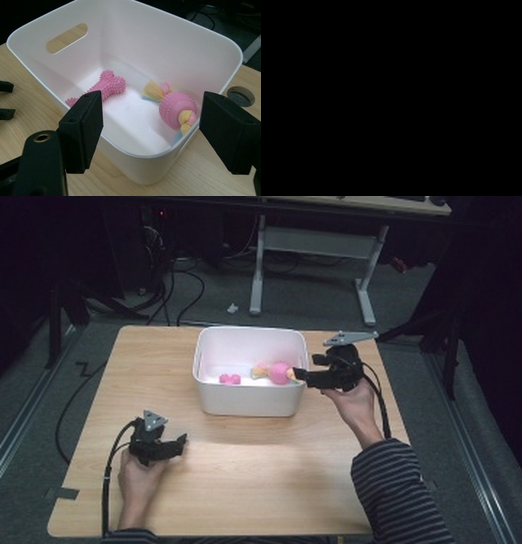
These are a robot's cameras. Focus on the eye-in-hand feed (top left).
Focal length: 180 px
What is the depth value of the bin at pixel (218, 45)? approx. 8.5 in
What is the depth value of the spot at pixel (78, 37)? approx. 18.4 in
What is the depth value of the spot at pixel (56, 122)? approx. 12.9 in
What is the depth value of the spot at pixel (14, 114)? approx. 13.4 in
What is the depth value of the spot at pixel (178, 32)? approx. 9.9 in
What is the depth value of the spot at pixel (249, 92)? approx. 13.1 in
